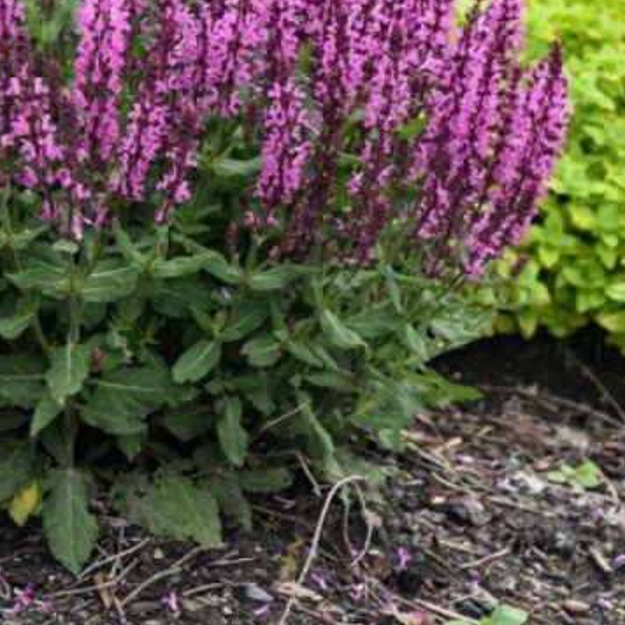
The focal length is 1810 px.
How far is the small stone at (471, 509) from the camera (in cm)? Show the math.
Endpoints: (448, 511), (487, 511)
Real span ~ 9.1 cm
Span in pixels = 487 - 448 = 39 px
Depth = focal length * real span / span in pixels = 1810 * 9.1 / 39 = 422.3 cm
